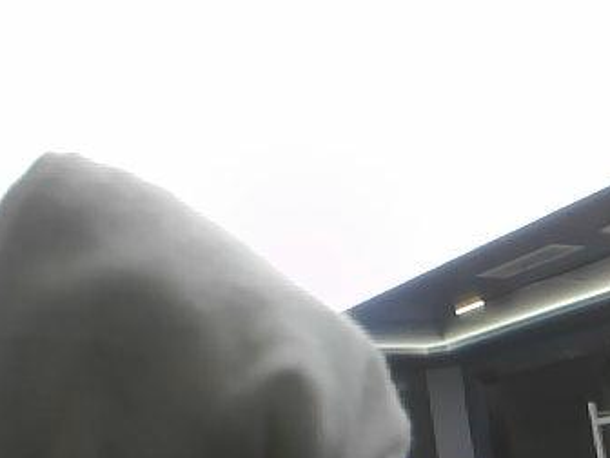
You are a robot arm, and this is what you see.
How far from the camera would you say the point at (432,337) is? Answer: ~213.3 inches
Nearer to camera: the point at (507,375), or the point at (124,409)? Answer: The point at (124,409)
how far between the point at (351,438) and the point at (572,349) Answer: ~207.4 inches
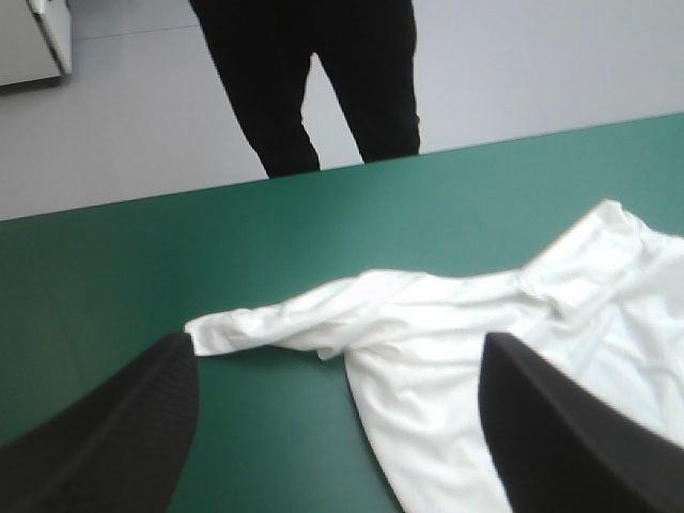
How far from the camera would you say the point at (93,26) is? Answer: ~87.0 inches
Nearer to camera: the point at (219,353), or the point at (661,191)? Answer: The point at (219,353)
how far between the point at (164,378) and the point at (93,26) Answer: ~97.9 inches
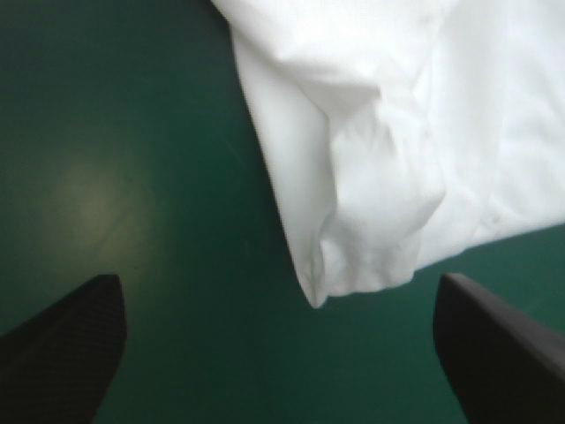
How far from the camera would you say the point at (33,359) is? Answer: ~3.1 inches
Nearer to camera: the point at (117,27), or the point at (273,372)? Answer: The point at (117,27)
how far between the point at (500,284) and the point at (273,372) Answer: ~4.7 inches
